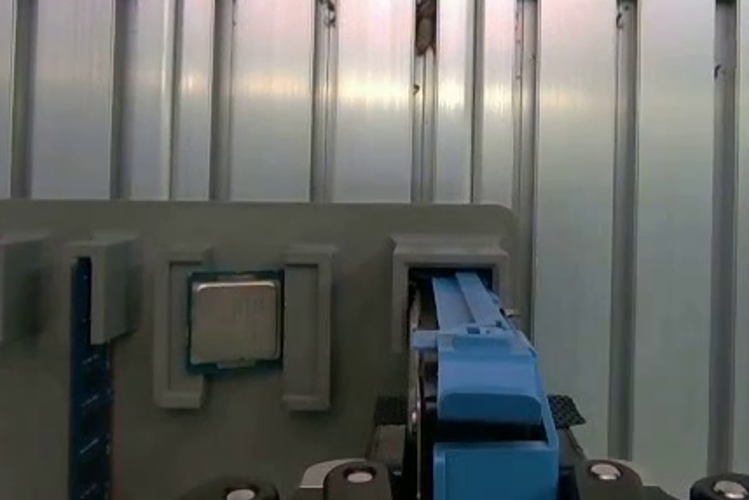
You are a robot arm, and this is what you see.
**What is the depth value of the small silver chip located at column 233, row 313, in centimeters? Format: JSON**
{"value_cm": 25.4}

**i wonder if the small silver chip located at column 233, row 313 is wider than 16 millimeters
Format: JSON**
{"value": true}

